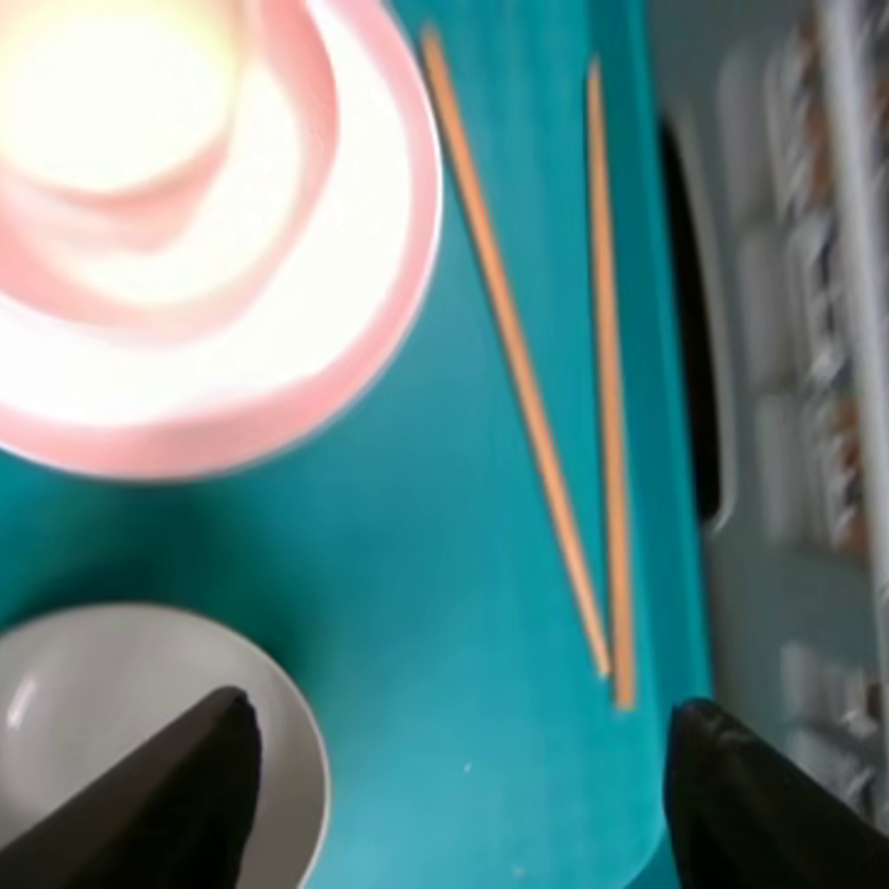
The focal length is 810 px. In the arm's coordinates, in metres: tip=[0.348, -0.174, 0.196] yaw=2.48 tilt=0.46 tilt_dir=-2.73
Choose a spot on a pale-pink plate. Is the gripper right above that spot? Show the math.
Pale-pink plate: pixel (109, 406)
Going straight down, the gripper lands at: (337, 512)
Gap right in the picture ≈ -0.073 m
Gap up in the picture ≈ 0.037 m
Picture right, in the arm's axes = (cos(yaw), sin(yaw)) = (cos(2.48), sin(2.48)) = (-0.789, 0.614)
Picture up, in the arm's axes = (-sin(yaw), cos(yaw)) = (-0.614, -0.789)
Move = gap right × picture right + gap up × picture up = -0.073 × (-0.789, 0.614) + 0.037 × (-0.614, -0.789) = (0.035, -0.074) m
New position = tip + move = (0.348, -0.174) + (0.035, -0.074) = (0.383, -0.248) m
Length of the move = √(0.035² + (-0.074)²) = 0.082 m
Lined up (within 0.02 m)? 0.082 ≥ 0.02, so no
